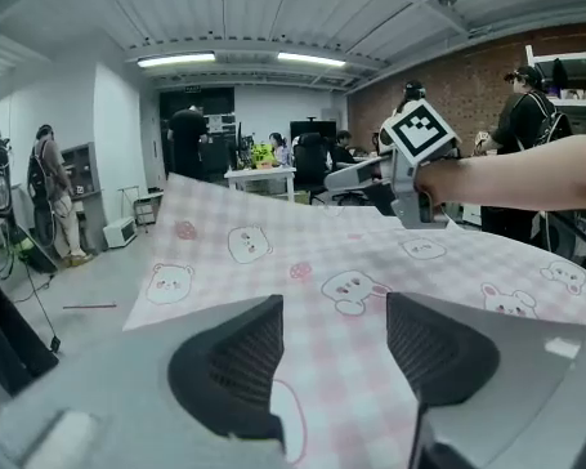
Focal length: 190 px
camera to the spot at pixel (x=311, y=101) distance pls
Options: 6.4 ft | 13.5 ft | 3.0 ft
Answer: 13.5 ft
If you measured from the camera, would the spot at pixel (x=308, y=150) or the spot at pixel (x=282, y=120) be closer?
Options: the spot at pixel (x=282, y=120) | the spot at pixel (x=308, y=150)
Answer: the spot at pixel (x=308, y=150)
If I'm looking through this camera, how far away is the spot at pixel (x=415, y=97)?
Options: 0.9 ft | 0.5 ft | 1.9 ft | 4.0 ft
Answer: 4.0 ft
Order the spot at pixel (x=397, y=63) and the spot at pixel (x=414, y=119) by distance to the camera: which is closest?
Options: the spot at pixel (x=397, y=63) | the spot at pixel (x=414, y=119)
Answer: the spot at pixel (x=414, y=119)
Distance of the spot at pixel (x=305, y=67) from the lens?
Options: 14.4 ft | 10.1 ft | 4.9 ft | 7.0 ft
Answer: 10.1 ft
